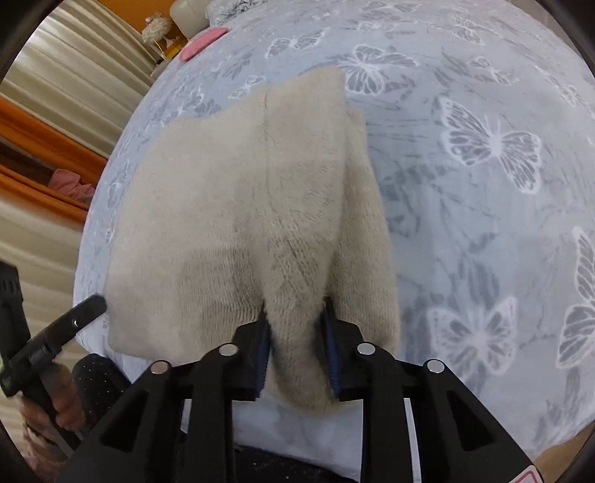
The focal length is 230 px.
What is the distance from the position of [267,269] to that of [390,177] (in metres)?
0.121

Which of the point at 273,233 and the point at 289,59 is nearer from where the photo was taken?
the point at 273,233

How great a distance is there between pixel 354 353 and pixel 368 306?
4.1 centimetres

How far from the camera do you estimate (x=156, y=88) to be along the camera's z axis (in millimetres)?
676

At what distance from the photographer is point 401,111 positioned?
173 millimetres

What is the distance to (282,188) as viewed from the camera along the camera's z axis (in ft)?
0.380

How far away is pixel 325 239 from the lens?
0.346 feet

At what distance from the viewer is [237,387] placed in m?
0.061

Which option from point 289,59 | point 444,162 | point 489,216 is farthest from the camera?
point 289,59

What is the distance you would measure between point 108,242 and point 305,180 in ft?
1.601

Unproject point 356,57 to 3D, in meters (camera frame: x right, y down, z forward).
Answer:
(0.078, -0.260, 0.221)

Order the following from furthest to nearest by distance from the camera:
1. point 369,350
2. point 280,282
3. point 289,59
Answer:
1. point 289,59
2. point 280,282
3. point 369,350

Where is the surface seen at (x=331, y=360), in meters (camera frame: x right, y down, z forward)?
(0.012, 0.039, 0.075)

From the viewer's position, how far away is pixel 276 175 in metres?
0.120

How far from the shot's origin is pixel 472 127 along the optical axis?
0.459 feet

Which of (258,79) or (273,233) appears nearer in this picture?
(273,233)

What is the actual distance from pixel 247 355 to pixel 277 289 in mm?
34

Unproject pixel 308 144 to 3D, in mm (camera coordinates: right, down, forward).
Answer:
(5, -59, 120)

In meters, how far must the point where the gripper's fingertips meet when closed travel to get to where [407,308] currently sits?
0.069

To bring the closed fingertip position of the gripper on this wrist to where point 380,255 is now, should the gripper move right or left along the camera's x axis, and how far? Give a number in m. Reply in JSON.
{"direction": "right", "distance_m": 0.041}

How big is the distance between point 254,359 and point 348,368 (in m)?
0.032

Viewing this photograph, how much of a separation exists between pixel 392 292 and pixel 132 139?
2.601ft

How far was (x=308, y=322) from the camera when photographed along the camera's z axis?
101 mm

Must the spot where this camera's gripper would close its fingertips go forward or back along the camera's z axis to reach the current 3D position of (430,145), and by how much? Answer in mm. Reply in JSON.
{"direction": "forward", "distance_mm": 25}

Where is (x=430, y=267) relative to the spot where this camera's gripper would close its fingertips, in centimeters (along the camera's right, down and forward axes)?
(8.6, -2.5, 0.5)

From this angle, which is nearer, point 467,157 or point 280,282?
point 280,282

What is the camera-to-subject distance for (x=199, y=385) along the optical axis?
5.6cm
